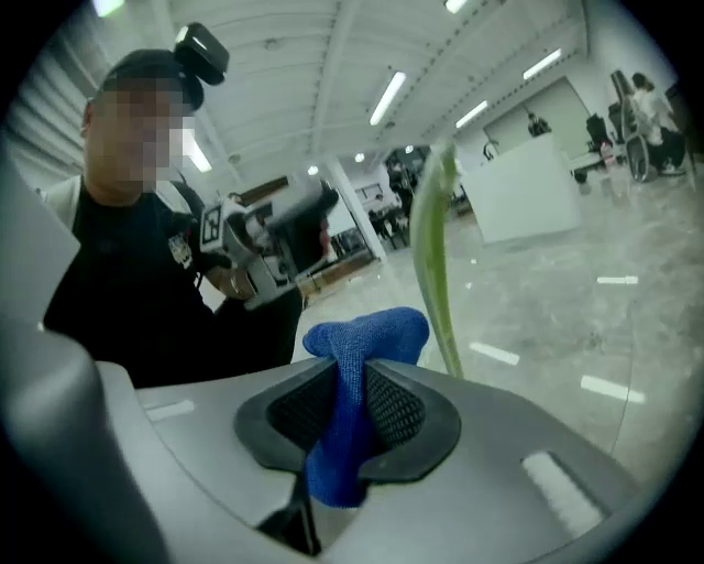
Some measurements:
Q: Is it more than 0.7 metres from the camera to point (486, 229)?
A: Yes
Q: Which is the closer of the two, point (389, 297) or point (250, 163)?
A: Point (389, 297)
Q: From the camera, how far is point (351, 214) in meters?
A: About 3.1 metres
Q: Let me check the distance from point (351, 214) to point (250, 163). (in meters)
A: About 2.2 metres
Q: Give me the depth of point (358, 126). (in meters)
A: About 2.9 metres
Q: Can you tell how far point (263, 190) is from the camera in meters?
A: About 3.2 metres
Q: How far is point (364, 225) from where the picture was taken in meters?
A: About 3.4 metres
